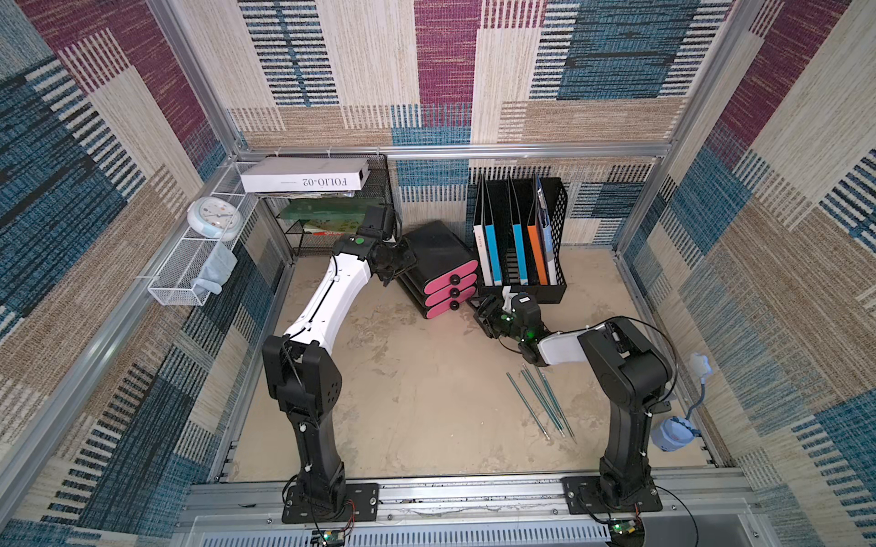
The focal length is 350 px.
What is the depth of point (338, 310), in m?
0.549
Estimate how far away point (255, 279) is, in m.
1.064
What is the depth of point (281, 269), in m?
1.239
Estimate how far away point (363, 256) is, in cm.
60.2
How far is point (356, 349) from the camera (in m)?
0.996
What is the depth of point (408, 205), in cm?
113.1
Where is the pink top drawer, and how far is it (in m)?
(451, 278), 0.947 m
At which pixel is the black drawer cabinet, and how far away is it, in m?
(439, 268), 0.946 m
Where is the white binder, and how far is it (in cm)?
(481, 243), 90.4 cm
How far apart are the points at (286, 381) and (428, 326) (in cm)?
54.7
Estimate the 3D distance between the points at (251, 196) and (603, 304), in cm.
103.0
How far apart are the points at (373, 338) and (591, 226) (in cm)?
83.2
